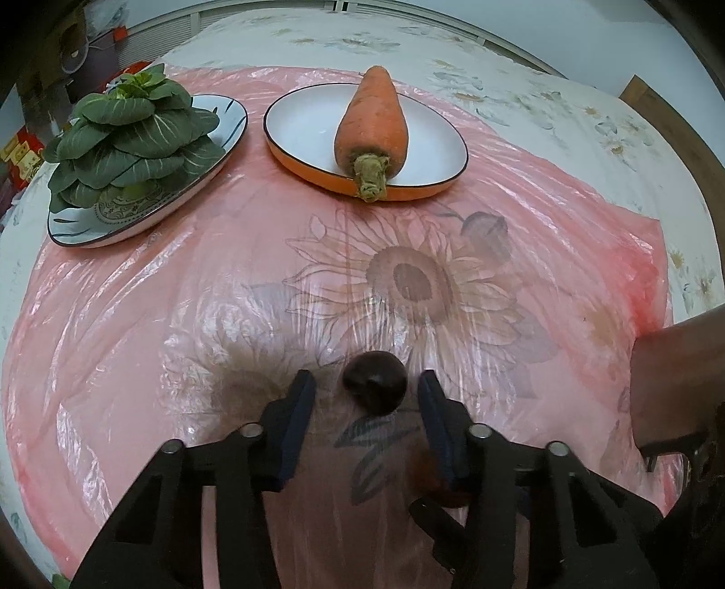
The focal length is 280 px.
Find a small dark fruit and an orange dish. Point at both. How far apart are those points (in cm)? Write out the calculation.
Small dark fruit: at (373, 383), depth ≈ 10.7 cm
Orange dish: at (290, 150), depth ≈ 16.8 cm
Gap in the image plane ≈ 15.0 cm
Depth gap = 16.8 − 10.7 = 6.1 cm
Distance = √(gap in the image plane² + depth gap²) = √(15.0² + 6.1²) = 16.2 cm
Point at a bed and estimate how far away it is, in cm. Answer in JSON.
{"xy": [520, 91], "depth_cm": 45.7}
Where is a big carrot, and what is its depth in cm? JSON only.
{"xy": [372, 122], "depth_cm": 14.5}
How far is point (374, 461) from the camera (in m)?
0.11
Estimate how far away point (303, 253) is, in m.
0.14
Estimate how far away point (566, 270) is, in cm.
19.0
